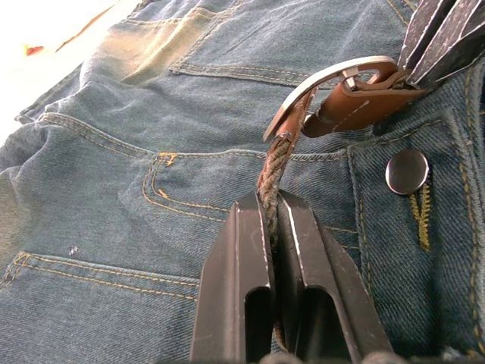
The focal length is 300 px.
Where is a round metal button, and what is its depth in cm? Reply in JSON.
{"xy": [408, 168], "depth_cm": 9.8}
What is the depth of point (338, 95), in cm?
9.8
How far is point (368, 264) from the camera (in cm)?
9.6
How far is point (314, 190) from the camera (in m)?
0.119
